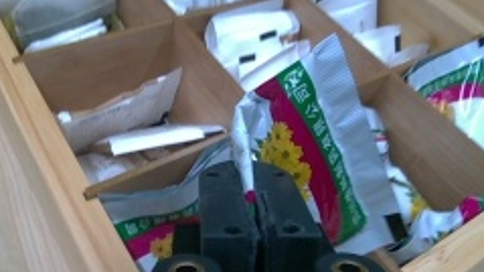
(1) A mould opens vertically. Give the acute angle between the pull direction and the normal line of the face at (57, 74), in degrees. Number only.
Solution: 82
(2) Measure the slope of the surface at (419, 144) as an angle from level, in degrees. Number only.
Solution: 85
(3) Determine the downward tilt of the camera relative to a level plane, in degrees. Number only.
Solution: 47
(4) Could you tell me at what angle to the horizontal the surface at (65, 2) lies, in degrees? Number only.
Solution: 82
